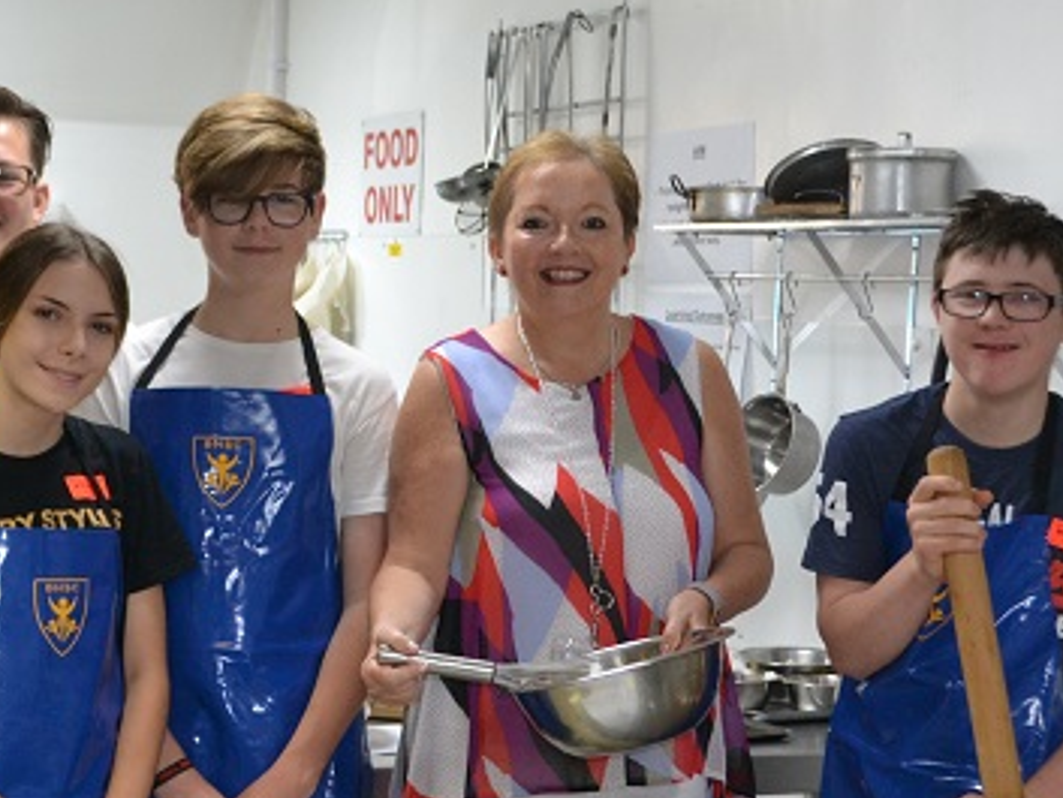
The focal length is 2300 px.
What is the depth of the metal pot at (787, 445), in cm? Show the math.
Edge pixels: (778, 393), (778, 496)
Actual size ≈ 17.6 cm
Size in pixels = 496 - 393 = 103 px
Distance = focal length * actual size / size in pixels = 2300 * 17.6 / 103 = 393.0 cm
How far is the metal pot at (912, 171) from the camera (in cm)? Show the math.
Edge pixels: (848, 176), (960, 176)
Actual size ≈ 17.4 cm
Size in pixels = 960 - 848 = 112 px
Distance = focal length * actual size / size in pixels = 2300 * 17.4 / 112 = 357.3 cm
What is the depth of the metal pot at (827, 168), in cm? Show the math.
Edge pixels: (763, 193), (877, 145)
Actual size ≈ 20.3 cm
Size in pixels = sqrt((877 - 763)^2 + (193 - 145)^2) = 124 px
Distance = focal length * actual size / size in pixels = 2300 * 20.3 / 124 = 376.5 cm
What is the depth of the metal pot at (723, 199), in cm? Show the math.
Edge pixels: (672, 191), (765, 199)
Actual size ≈ 15.8 cm
Size in pixels = sqrt((765 - 672)^2 + (199 - 191)^2) = 93 px
Distance = focal length * actual size / size in pixels = 2300 * 15.8 / 93 = 390.8 cm
